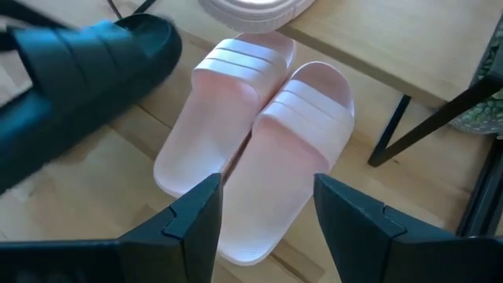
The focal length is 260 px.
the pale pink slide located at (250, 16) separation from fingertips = 12 cm
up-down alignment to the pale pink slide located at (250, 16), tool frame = 7 cm up
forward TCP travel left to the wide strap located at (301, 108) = 17 cm
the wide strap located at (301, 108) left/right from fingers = 4 cm to the right
